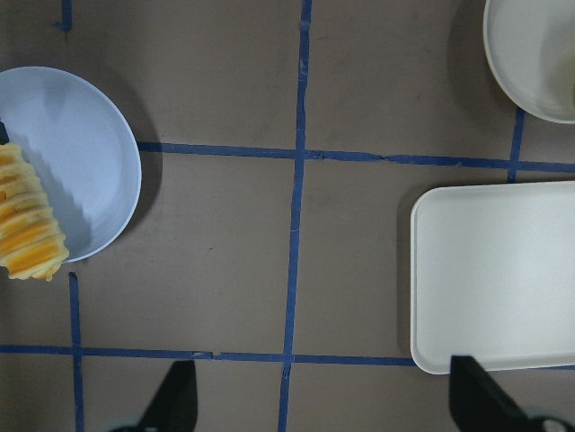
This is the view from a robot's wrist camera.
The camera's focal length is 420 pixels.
For a straight-on approach to the plate at (73, 134), shift the end effector 243 mm left and 118 mm up.
The white tray at (494, 247) lies roughly 387 mm from the fingertips.
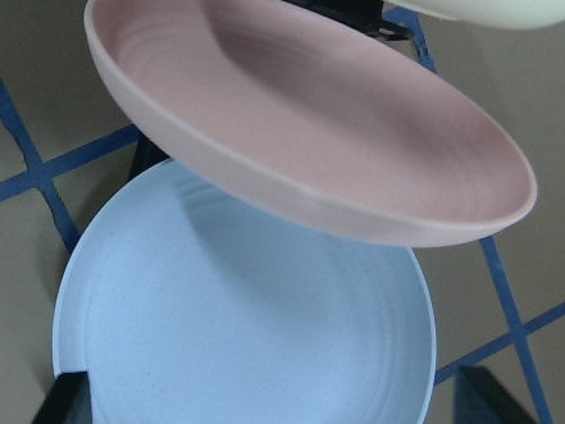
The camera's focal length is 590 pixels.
The plate at (250, 342) lies roughly 188 mm from the fingertips.
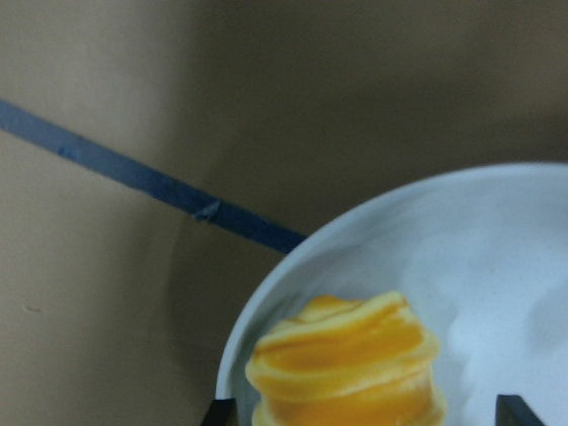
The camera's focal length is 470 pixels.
The plate at (518, 260) lies roughly 76 mm from the fingertips.
